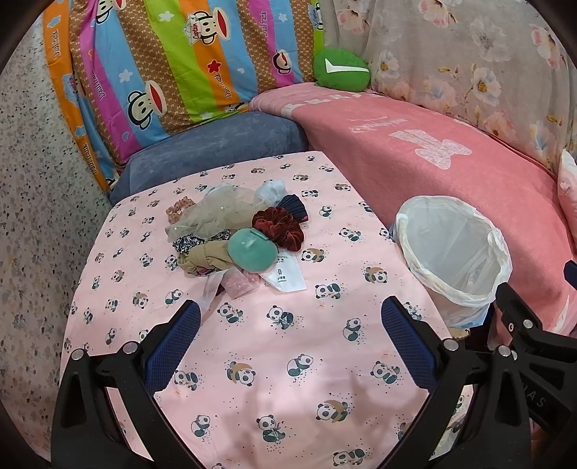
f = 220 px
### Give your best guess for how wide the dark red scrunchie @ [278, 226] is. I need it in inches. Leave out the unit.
3.3

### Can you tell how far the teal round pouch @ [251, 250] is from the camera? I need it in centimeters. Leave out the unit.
30.0

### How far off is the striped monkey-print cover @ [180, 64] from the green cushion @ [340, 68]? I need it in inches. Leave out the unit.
35.0

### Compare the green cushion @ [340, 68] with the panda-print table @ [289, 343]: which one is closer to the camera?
panda-print table

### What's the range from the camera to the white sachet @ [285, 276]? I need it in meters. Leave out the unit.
0.309

